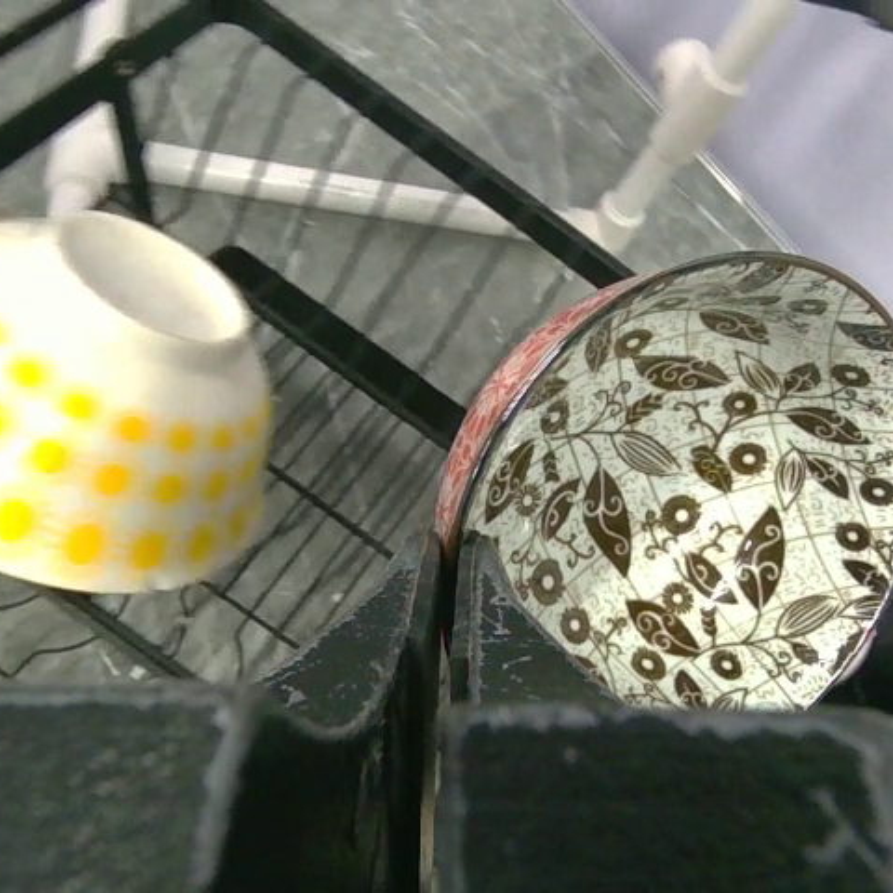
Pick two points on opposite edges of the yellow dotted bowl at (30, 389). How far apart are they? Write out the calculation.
True span ≈ 8.6 cm
Edge pixels: (30, 222), (30, 579)
Apparent span = 579 − 222 = 357 px
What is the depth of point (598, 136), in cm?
67.9
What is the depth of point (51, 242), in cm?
19.0
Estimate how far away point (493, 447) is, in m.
0.137
